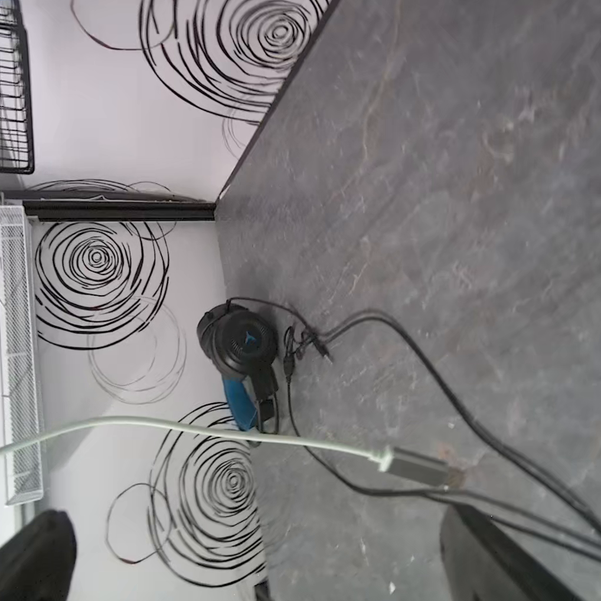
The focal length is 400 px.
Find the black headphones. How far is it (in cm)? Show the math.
Location: (235, 333)
Edge pixels: (222, 376), (277, 350)
Apparent span = √((277 − 222)² + (376 − 350)²) = 61 px
Real span ≈ 8.8 cm
Depth = focal length × real span ÷ apparent span = 400 × 8.8 ÷ 61 = 57.7 cm
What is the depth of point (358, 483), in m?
0.449
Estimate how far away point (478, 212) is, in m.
0.292
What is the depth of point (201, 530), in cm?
75.7
